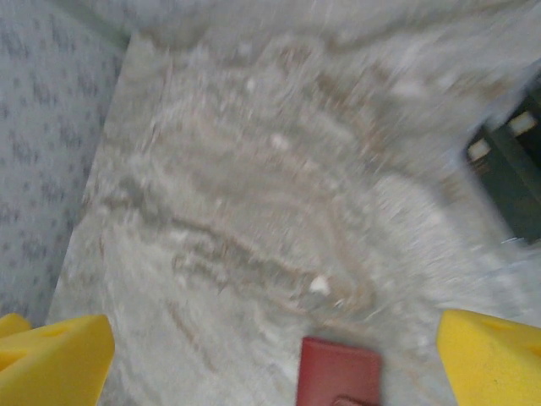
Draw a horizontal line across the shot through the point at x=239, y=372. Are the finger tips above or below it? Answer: Above
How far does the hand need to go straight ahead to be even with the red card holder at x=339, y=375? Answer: 13.2 centimetres
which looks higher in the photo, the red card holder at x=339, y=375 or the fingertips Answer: The fingertips
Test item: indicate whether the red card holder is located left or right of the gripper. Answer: Right
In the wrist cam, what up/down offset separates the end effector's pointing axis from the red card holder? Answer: 19.5 centimetres down
